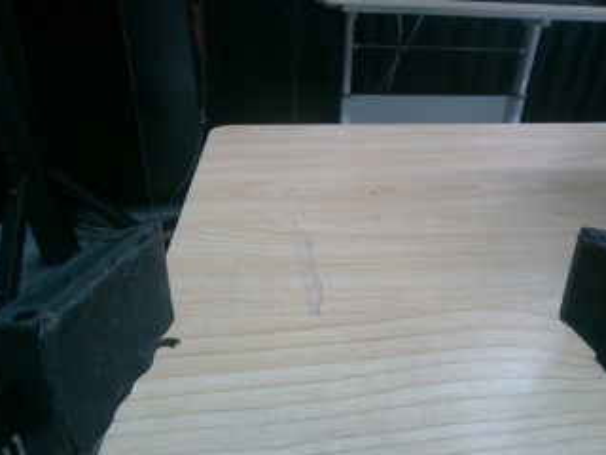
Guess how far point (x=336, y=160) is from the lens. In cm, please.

38.2cm

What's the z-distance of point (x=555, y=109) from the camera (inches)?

66.9in

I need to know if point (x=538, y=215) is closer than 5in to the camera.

no

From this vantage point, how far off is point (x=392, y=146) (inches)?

16.4in

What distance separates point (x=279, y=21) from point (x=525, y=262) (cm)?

148.0cm

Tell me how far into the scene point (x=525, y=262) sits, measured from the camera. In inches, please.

9.3in

